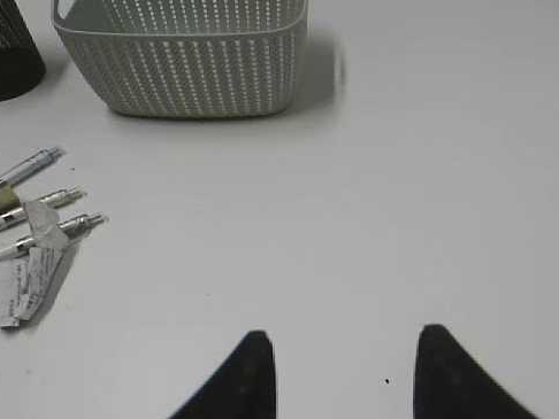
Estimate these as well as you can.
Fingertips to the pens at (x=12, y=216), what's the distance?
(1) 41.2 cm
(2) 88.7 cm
(1) 41.2 cm
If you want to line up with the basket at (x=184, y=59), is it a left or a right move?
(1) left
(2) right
(1) left
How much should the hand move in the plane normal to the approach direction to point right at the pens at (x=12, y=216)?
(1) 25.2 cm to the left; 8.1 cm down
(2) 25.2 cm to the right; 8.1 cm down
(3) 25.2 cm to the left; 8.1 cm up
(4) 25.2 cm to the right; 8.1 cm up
(1) 25.2 cm to the left; 8.1 cm down
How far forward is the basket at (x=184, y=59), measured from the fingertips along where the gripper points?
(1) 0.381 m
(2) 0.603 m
(1) 0.381 m
